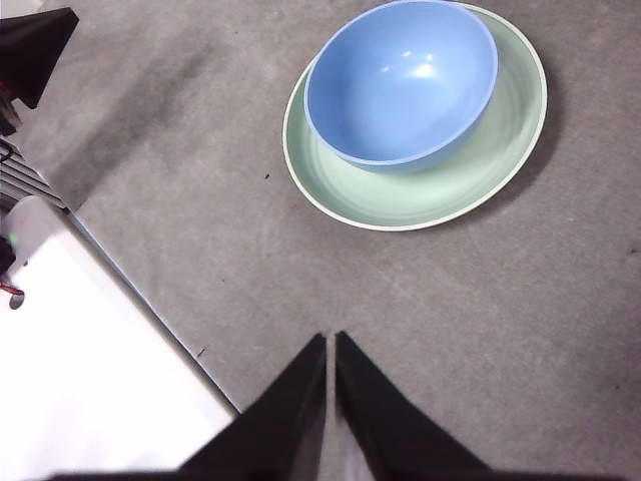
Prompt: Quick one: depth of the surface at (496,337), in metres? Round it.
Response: 0.29 metres

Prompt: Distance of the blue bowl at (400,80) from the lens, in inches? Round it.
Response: 15 inches

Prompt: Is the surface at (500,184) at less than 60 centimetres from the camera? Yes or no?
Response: yes

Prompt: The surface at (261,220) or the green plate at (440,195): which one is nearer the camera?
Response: the green plate at (440,195)

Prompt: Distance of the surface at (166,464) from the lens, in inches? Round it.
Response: 13 inches

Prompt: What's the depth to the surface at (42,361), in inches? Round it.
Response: 16 inches

